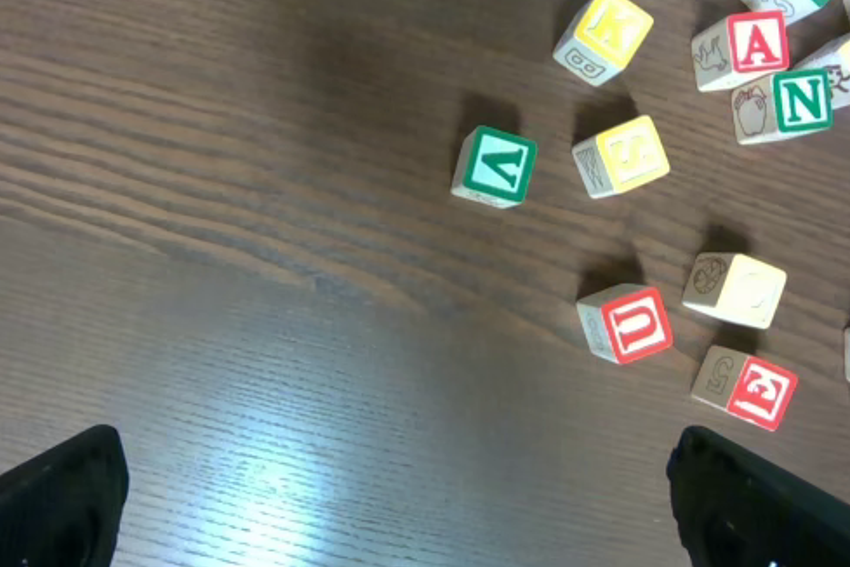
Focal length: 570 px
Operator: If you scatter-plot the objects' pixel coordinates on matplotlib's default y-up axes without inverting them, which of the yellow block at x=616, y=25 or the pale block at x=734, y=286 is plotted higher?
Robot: the pale block
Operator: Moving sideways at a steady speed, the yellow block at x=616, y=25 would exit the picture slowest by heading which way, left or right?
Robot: left
